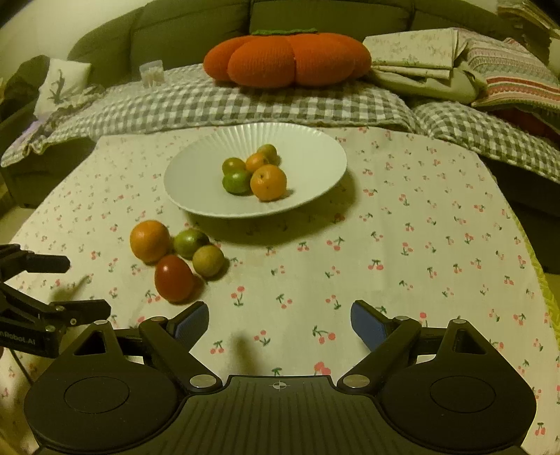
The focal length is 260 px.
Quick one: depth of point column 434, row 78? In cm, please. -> 42.4 cm.
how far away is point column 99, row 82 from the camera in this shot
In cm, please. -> 84.1 cm.
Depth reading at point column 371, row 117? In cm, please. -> 39.2 cm.
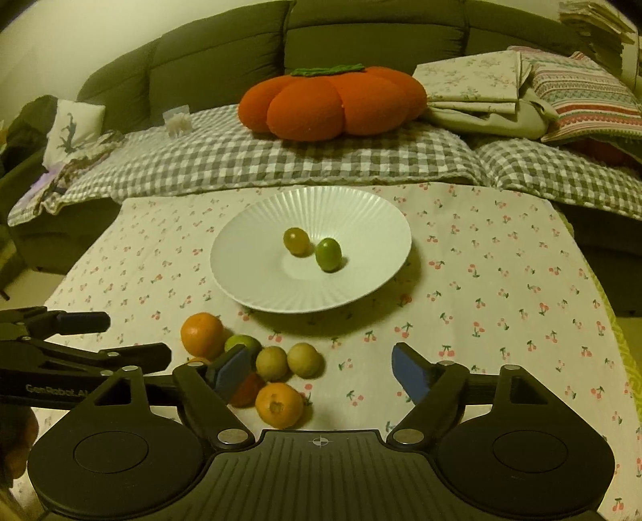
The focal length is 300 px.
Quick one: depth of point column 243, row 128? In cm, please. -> 56.2 cm.
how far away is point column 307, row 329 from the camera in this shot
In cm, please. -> 27.0 cm.
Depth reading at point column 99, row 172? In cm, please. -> 60.6 cm.
